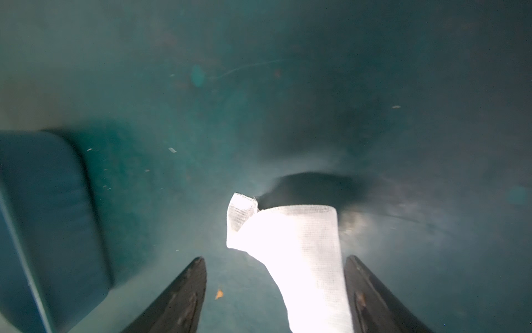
Operator: Lateral shift needed to align the end effector with the white gauze cloth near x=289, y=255? Round it.
Robot: My estimate is 1 centimetre to the right.
Operator: How far in front of the tool tip does the white gauze cloth sit along the tool axis, ignoring sideways offset? Round it.
Robot: The white gauze cloth: 2 centimetres.
